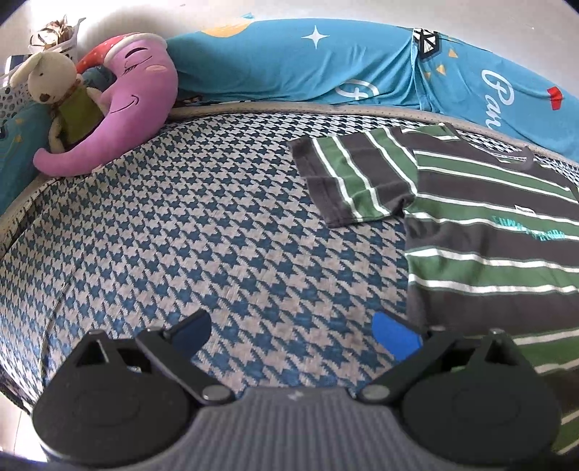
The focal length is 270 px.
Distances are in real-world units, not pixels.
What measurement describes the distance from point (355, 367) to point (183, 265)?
166mm

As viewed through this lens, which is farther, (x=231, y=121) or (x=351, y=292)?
(x=231, y=121)

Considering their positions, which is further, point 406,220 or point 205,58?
point 205,58

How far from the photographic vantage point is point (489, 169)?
0.989 feet

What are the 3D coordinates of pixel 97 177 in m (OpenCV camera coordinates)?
(-0.281, -0.101, 0.298)

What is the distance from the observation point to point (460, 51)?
32.7cm

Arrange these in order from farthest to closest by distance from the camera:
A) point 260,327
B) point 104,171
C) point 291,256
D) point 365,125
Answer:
1. point 365,125
2. point 104,171
3. point 291,256
4. point 260,327

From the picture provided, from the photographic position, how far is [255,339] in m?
0.18

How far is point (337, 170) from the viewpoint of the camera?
0.30 metres

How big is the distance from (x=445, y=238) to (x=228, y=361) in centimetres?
21.9

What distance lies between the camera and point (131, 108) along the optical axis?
12.48 inches

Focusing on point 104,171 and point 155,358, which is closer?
point 155,358

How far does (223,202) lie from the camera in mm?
281

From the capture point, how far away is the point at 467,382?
0.189 ft

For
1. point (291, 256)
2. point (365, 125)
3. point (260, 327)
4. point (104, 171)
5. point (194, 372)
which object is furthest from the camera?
point (365, 125)

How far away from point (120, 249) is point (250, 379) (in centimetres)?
19.2

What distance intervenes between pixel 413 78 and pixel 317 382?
1.584ft

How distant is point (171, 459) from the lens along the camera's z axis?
38 mm

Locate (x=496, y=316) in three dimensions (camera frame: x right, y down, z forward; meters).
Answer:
(0.176, 0.059, 0.182)

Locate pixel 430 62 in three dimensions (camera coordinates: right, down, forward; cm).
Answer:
(24.3, -33.5, 35.2)

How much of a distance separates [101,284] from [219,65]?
1.458ft

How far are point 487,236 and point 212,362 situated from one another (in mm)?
283

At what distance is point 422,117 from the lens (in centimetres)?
39.6
